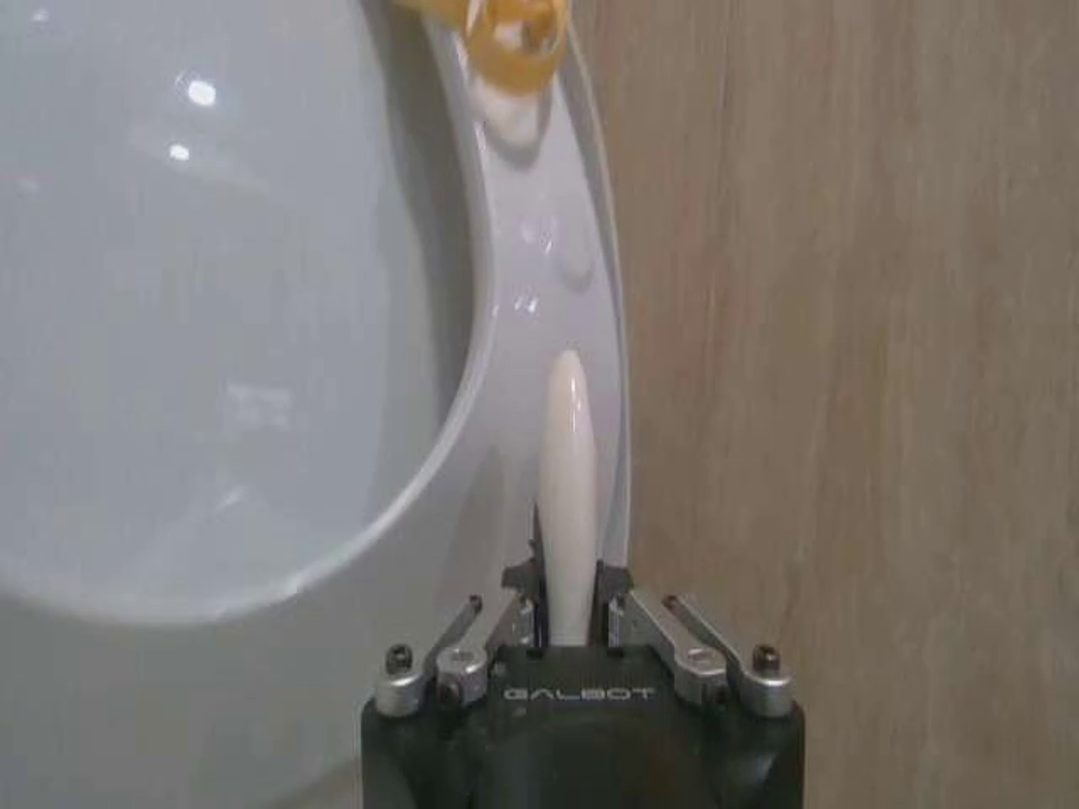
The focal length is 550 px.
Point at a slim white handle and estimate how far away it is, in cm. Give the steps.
Position in the image: (569, 471)
Edge pixels: (536, 498), (597, 498)
Size in pixels = 597 - 536 = 61 px
Physical size ≈ 1.9 cm
Distance = focal length × physical size / size in pixels = 550 × 1.9 / 61 = 17.1 cm
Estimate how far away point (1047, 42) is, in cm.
37.1
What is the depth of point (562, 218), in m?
0.29
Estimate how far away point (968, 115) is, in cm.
39.9
